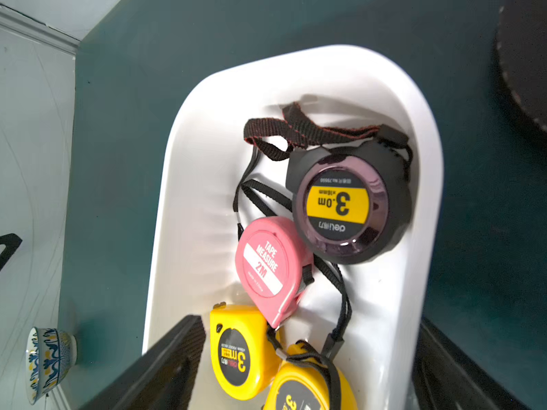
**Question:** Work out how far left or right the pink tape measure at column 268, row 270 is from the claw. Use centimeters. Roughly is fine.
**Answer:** 2 cm to the left.

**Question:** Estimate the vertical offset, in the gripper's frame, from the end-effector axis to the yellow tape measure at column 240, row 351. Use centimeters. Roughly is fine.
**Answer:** 7 cm down.

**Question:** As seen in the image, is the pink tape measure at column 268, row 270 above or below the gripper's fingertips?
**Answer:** Above.

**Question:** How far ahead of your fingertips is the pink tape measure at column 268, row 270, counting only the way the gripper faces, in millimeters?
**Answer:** 55 mm.

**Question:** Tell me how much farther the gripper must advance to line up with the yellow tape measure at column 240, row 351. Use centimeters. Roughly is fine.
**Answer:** 4 cm.

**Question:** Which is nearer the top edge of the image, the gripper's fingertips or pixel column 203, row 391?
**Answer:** The gripper's fingertips.

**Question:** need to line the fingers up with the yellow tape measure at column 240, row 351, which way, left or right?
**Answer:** Left.

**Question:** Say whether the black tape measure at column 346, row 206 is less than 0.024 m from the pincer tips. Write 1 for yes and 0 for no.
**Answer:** 0

